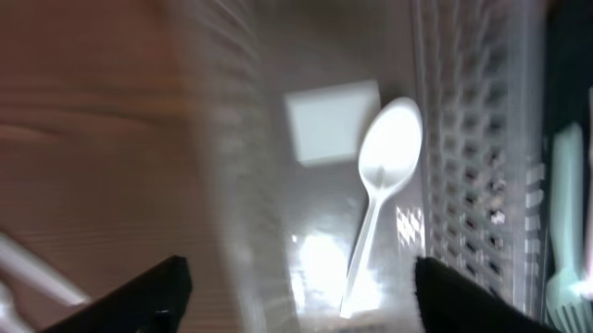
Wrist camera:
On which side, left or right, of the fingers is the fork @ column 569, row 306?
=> Right.
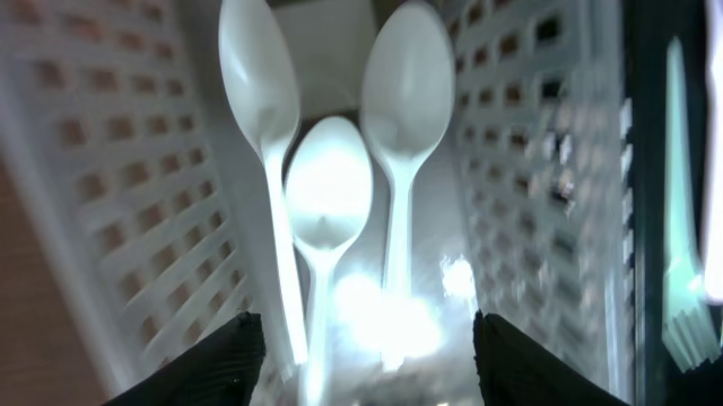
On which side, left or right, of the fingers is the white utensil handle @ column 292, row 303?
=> Left.
